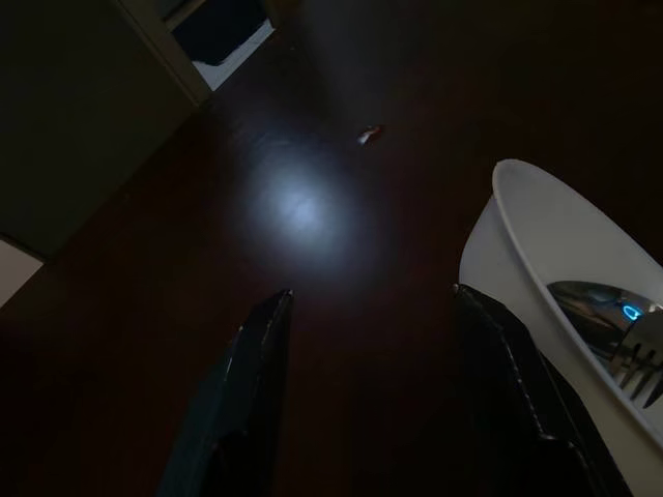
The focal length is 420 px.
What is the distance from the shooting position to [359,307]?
0.797 feet

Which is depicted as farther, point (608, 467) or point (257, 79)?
point (257, 79)

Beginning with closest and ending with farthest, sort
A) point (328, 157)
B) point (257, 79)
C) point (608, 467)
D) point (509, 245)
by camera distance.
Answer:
point (608, 467)
point (509, 245)
point (328, 157)
point (257, 79)

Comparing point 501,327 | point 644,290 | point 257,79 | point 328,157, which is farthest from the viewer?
point 257,79

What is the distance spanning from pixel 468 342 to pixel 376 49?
37.6 cm

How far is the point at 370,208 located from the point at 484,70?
0.488 ft

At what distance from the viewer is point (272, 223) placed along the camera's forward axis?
32.4 centimetres

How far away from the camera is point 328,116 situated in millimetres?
378

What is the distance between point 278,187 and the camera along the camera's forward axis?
1.139 feet

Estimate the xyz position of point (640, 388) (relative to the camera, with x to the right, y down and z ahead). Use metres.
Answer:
(0.108, 0.052, 0.144)

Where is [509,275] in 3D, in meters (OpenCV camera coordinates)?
(0.049, 0.009, 0.115)

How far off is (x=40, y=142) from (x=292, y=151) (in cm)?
73.7

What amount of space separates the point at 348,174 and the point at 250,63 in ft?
0.95

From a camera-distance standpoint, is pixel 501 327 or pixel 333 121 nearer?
pixel 501 327

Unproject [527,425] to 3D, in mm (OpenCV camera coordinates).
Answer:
(32, 30, 67)

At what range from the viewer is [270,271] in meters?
0.29

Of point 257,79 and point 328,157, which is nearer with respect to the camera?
point 328,157

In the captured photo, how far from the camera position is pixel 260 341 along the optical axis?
8.4cm

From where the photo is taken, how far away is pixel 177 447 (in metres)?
0.07

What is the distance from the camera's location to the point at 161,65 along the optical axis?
913 millimetres

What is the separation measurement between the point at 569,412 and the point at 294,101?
15.57 inches

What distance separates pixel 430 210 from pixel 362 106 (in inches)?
5.83

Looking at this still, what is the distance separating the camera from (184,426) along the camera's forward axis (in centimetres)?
6.8
